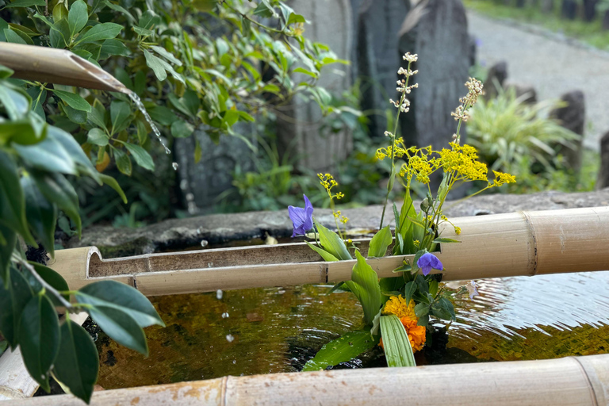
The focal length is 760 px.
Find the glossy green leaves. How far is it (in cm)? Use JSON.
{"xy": [341, 350], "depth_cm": 95.1}
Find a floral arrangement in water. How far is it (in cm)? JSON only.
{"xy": [411, 236], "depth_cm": 97.1}
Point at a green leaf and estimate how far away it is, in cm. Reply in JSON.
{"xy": [39, 338], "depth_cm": 72.2}
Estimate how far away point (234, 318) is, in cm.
107.3
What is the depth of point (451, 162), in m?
0.92
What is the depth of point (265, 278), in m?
0.94
